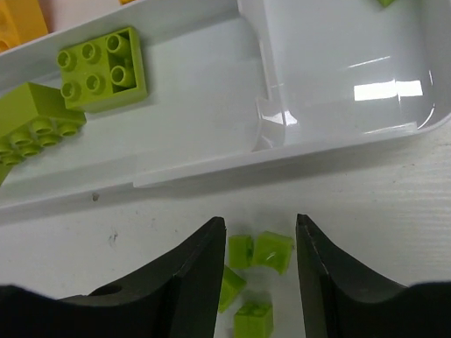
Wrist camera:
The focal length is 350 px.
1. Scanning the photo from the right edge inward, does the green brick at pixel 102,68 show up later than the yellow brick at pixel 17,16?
no
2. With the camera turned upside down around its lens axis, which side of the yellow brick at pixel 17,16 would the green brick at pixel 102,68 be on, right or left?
left
